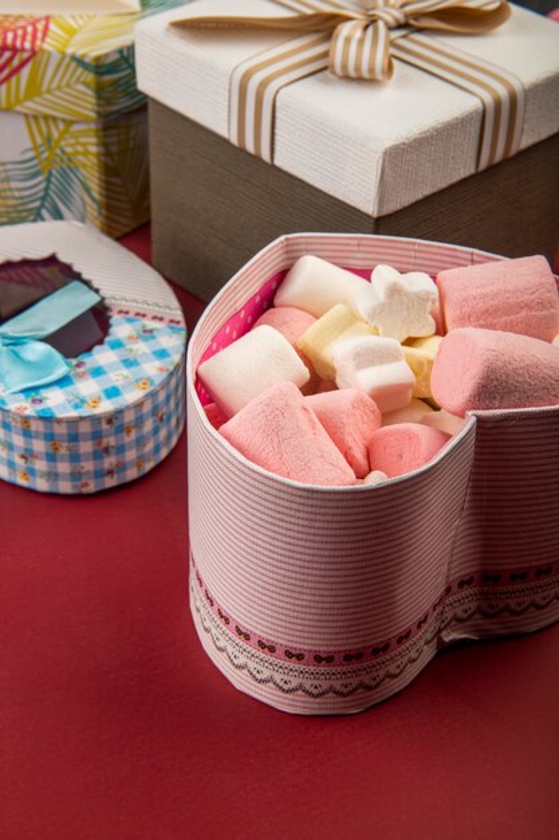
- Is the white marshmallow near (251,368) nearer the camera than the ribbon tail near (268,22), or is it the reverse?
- The white marshmallow.
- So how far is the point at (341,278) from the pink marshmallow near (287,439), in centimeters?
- 7.2 cm.
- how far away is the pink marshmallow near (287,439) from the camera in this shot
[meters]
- 0.465 m.
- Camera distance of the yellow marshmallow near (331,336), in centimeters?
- 50.8 cm.
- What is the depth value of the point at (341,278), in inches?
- 20.3 in.
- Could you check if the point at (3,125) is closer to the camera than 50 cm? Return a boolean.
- False
